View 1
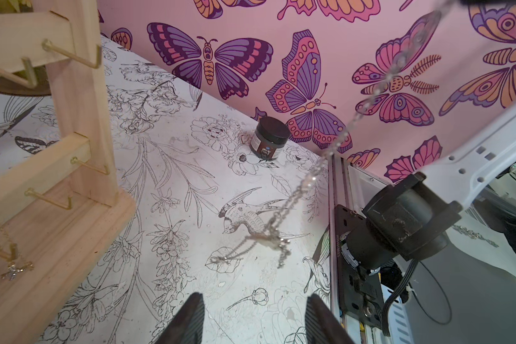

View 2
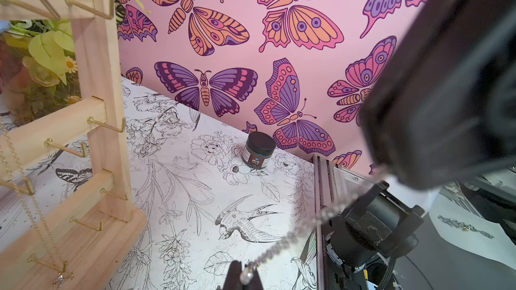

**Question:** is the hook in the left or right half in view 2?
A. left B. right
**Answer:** A. left

